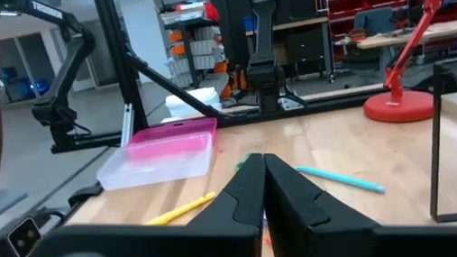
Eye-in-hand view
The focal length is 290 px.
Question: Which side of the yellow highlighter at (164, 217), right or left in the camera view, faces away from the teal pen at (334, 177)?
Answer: Left.

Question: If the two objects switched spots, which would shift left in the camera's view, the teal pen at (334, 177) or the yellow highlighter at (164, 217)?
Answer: The teal pen.

